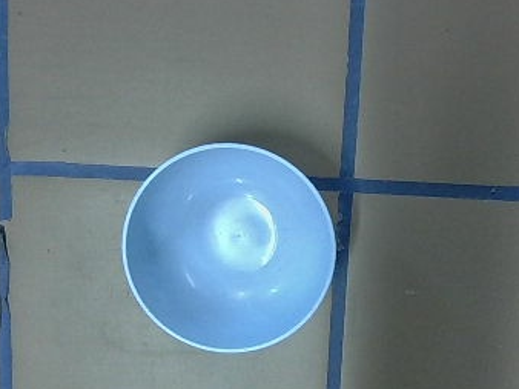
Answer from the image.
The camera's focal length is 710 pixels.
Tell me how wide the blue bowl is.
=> 13.3 centimeters
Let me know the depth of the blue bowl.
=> 49.6 centimeters
